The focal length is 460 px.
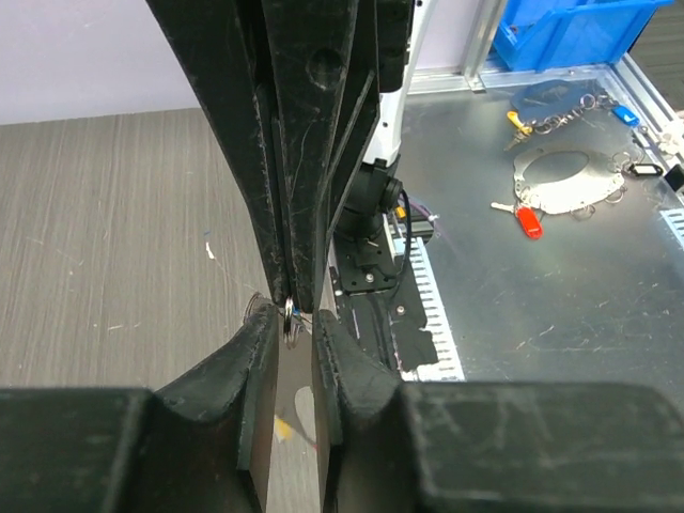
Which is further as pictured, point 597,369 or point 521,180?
point 521,180

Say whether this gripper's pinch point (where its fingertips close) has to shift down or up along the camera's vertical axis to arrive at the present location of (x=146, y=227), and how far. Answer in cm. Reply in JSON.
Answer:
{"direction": "up", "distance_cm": 5.9}

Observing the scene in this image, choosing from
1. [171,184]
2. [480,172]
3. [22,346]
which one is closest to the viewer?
[22,346]

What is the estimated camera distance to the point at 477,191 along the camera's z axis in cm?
67.4

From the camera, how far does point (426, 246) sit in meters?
0.618

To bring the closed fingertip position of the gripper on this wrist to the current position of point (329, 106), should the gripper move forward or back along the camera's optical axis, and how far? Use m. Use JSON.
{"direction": "back", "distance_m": 0.039}

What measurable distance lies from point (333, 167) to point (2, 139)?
77.5 cm

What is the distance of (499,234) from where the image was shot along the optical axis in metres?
0.635

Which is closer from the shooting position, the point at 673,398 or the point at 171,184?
the point at 673,398

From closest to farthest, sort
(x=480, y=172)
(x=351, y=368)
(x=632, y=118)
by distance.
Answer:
1. (x=351, y=368)
2. (x=480, y=172)
3. (x=632, y=118)

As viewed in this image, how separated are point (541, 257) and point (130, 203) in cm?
55.7

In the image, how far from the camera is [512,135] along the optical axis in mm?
739

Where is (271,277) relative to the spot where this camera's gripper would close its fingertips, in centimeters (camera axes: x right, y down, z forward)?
(-0.6, -1.2, -0.6)

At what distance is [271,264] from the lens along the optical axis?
5.47 inches

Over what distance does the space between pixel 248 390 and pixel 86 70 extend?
2.524 ft

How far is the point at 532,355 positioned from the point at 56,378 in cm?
54.1

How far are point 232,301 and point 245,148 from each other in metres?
0.460

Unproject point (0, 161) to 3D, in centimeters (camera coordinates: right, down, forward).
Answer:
(-51.6, -14.4, 65.0)

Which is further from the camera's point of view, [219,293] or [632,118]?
[632,118]

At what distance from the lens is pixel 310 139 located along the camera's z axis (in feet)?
0.376

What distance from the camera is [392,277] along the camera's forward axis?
582 millimetres

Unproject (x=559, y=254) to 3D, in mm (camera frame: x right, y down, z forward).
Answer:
(280, -2, 623)

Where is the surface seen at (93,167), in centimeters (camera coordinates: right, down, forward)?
(-37.0, -13.3, 65.5)

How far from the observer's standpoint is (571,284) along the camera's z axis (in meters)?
0.600

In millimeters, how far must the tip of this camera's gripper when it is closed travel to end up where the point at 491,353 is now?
445

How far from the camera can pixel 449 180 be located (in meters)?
0.683

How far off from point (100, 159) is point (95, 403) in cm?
73.7
